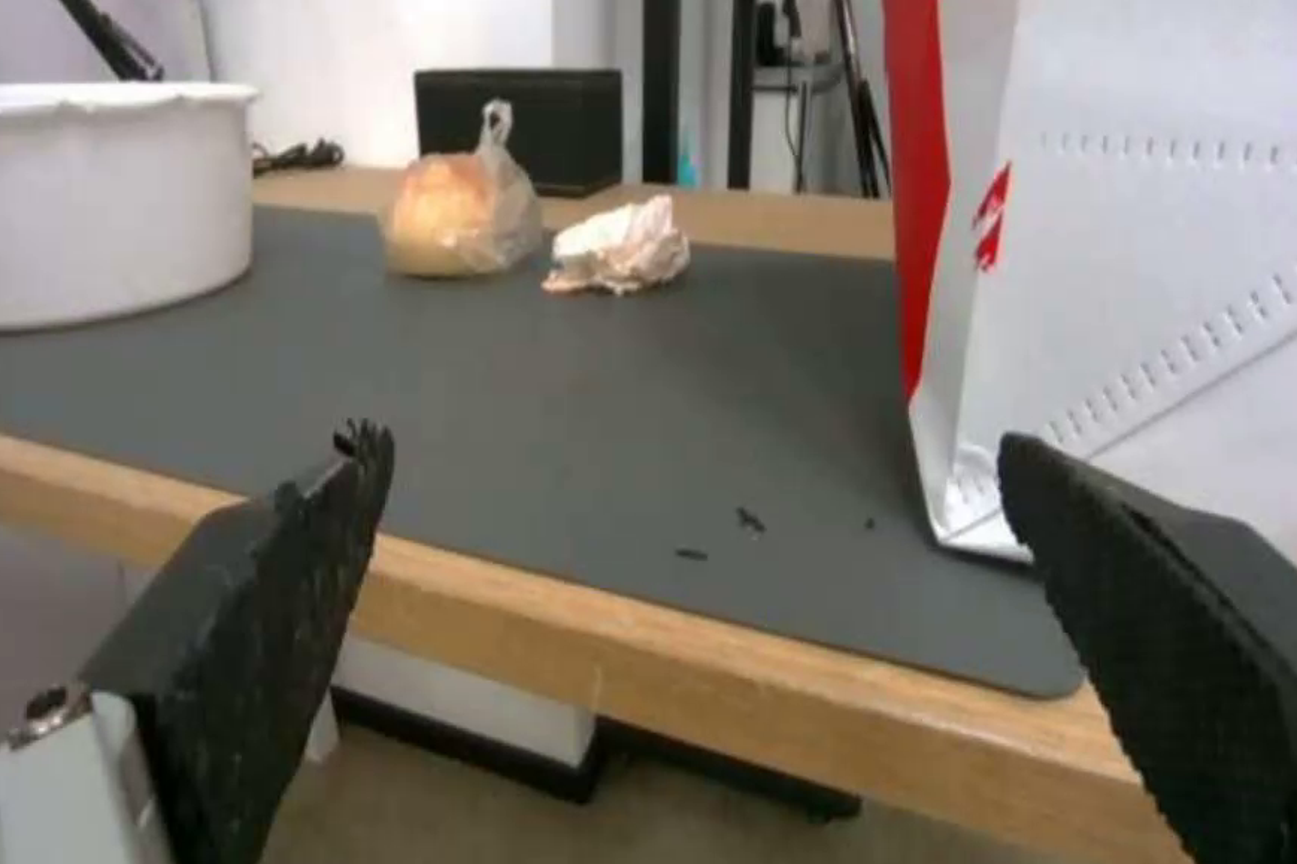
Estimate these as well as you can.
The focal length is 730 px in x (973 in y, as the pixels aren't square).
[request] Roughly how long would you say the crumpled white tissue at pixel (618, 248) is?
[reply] 0.092 metres
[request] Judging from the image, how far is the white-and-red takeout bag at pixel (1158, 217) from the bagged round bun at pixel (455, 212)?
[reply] 0.397 metres
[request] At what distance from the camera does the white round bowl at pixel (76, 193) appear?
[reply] 0.388 metres
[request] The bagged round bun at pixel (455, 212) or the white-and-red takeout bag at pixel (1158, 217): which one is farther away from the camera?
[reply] the bagged round bun
